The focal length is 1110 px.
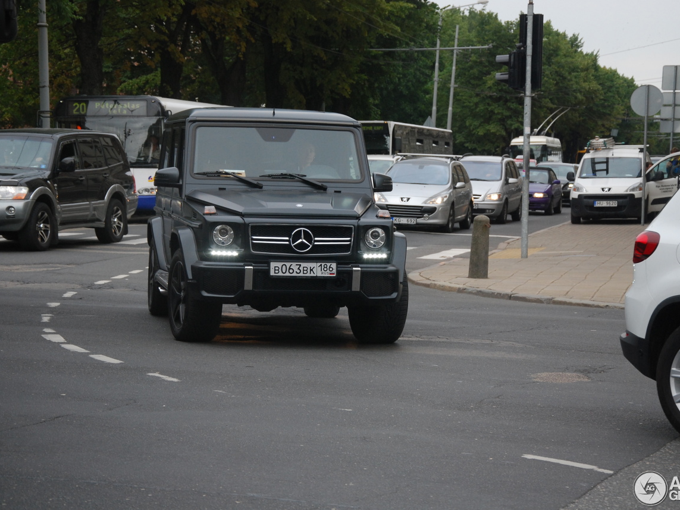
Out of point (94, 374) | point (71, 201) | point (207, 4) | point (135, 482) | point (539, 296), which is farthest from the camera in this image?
point (207, 4)

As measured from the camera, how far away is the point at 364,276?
8.66 metres

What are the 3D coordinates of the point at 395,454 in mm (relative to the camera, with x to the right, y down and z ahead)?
(277, 985, 5473)

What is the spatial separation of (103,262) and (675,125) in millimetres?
11678

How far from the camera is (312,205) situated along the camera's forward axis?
877 centimetres

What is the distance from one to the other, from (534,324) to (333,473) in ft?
21.3

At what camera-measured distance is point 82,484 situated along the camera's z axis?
15.7 ft

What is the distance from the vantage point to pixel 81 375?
24.4 feet

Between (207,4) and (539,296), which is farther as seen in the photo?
(207,4)

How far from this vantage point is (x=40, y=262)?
1639 centimetres

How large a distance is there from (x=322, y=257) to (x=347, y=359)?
83cm

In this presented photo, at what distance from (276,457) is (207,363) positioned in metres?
2.81

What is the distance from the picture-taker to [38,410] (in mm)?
6270

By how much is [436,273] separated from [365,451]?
11.0 meters

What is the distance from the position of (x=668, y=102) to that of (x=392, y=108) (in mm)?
52699

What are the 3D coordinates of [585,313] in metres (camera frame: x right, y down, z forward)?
(2.73, 0.66, 12.31)

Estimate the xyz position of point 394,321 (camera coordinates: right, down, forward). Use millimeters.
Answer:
(449, 547, 9172)

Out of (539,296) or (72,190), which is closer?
(539,296)

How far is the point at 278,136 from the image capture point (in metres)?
9.66

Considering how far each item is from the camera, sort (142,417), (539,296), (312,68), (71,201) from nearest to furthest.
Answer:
(142,417), (539,296), (71,201), (312,68)

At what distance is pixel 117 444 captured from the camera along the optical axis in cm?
550

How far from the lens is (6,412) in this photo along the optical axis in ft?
20.3
